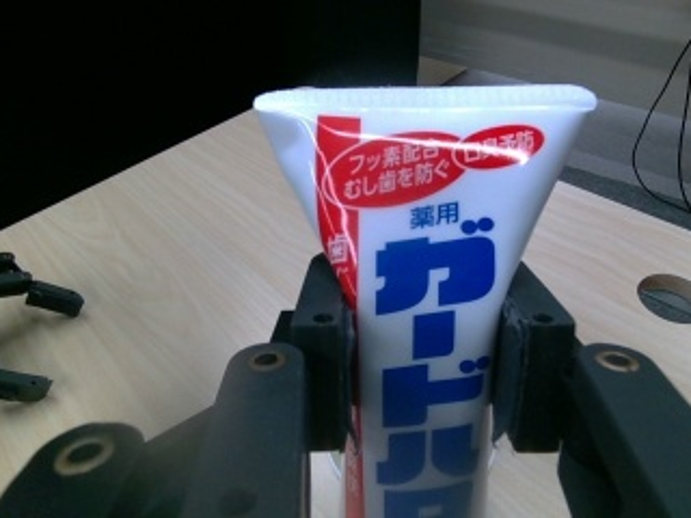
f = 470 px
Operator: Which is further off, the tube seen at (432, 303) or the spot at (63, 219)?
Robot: The spot at (63, 219) is the more distant one.
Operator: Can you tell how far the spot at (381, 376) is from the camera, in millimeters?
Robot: I'd say 86 mm.
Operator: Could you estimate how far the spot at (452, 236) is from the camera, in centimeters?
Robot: Its depth is about 7.7 cm.
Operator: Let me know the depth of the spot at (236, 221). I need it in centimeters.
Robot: I'd estimate 48.1 cm.
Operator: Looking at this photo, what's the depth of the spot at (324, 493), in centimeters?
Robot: Close to 27.8 cm.
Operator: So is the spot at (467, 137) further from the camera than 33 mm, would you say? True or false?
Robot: True.
